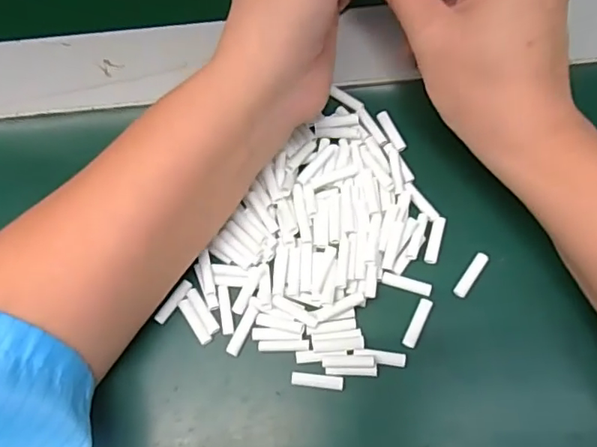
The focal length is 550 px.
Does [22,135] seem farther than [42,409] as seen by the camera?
Yes

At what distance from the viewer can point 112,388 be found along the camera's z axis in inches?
9.45

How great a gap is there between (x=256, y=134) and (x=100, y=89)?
119mm

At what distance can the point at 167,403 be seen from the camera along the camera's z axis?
244 millimetres

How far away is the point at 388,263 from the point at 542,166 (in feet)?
0.254

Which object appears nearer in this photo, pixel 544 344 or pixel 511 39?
pixel 511 39

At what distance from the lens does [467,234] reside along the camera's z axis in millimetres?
260

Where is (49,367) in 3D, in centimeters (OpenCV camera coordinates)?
(-8.9, 5.1, 19.6)

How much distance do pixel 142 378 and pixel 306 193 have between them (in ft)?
0.366

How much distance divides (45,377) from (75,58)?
18.7 cm

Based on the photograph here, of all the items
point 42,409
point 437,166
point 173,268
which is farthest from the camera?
point 437,166

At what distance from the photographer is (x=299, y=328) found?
24.8cm

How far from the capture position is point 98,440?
233mm

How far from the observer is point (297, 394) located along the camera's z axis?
24.2 centimetres

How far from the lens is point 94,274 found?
204 mm

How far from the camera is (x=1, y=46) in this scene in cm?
31.1

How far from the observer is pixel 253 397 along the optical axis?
0.243m

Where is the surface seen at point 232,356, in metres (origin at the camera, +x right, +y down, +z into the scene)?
(-0.029, 0.060, 0.247)

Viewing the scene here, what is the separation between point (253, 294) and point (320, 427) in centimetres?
6.5

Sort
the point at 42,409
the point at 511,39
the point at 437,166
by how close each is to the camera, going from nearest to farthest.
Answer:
1. the point at 42,409
2. the point at 511,39
3. the point at 437,166

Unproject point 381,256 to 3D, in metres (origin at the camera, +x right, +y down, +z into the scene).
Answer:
(0.038, 0.015, 0.254)

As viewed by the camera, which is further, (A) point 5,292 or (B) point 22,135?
(B) point 22,135

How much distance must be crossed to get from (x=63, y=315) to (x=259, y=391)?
90 mm
